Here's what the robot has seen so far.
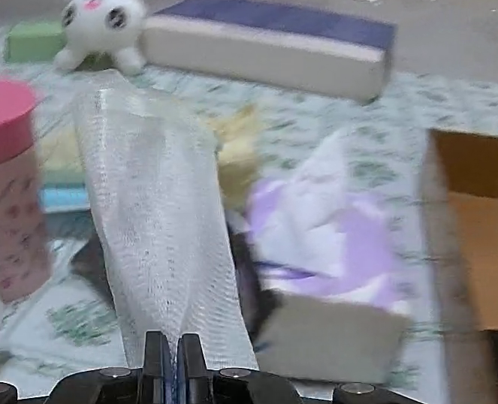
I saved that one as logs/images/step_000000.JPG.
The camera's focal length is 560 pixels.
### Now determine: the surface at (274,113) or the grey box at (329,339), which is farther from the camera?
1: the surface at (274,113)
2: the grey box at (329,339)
1: the surface at (274,113)

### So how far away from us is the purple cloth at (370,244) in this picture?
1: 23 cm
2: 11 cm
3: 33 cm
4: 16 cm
3: 33 cm

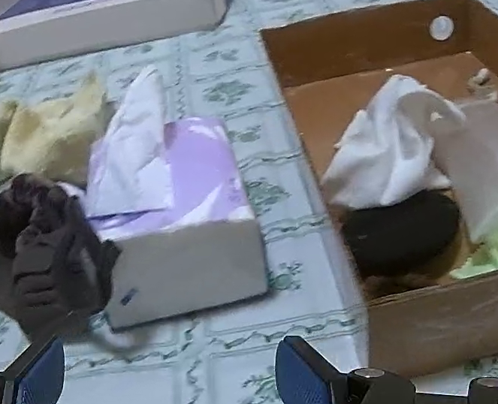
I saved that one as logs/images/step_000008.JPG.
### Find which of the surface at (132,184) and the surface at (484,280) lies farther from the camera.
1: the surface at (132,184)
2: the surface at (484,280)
1: the surface at (132,184)

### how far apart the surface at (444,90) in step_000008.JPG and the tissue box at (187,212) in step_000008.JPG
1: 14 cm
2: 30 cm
2: 30 cm

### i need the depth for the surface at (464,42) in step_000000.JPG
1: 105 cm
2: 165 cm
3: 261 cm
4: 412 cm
1: 105 cm

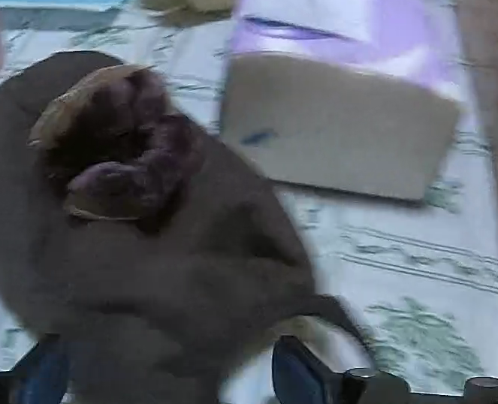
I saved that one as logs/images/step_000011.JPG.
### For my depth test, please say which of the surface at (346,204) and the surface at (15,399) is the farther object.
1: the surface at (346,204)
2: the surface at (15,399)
1: the surface at (346,204)

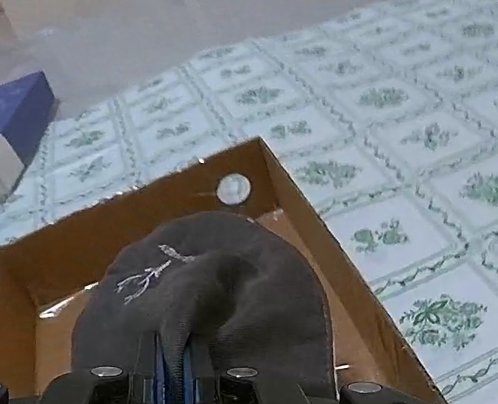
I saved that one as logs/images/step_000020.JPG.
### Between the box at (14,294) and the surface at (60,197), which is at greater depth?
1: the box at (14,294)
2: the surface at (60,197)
2: the surface at (60,197)

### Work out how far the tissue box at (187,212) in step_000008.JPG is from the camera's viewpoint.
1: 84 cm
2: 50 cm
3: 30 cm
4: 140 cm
3: 30 cm

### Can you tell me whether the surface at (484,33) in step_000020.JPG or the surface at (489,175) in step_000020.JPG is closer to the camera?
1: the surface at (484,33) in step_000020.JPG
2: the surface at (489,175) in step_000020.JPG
2: the surface at (489,175) in step_000020.JPG

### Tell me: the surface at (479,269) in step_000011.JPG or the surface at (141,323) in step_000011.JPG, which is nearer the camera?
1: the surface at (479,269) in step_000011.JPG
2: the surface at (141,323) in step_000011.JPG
2: the surface at (141,323) in step_000011.JPG

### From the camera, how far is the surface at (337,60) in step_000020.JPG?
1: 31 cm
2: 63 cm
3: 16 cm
2: 63 cm

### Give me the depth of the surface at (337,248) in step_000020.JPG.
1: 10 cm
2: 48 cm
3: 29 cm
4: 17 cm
3: 29 cm

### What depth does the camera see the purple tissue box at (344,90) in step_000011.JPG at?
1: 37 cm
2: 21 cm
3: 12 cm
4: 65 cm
2: 21 cm

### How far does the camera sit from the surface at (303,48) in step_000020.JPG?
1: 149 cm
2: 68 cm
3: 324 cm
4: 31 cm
2: 68 cm

